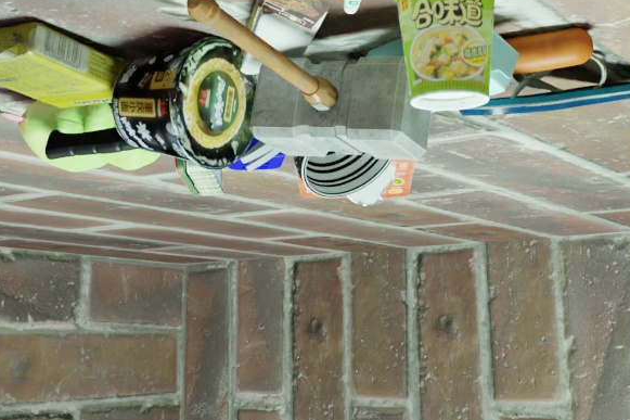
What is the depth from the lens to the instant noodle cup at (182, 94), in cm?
107.1
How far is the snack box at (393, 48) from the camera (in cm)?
103.0
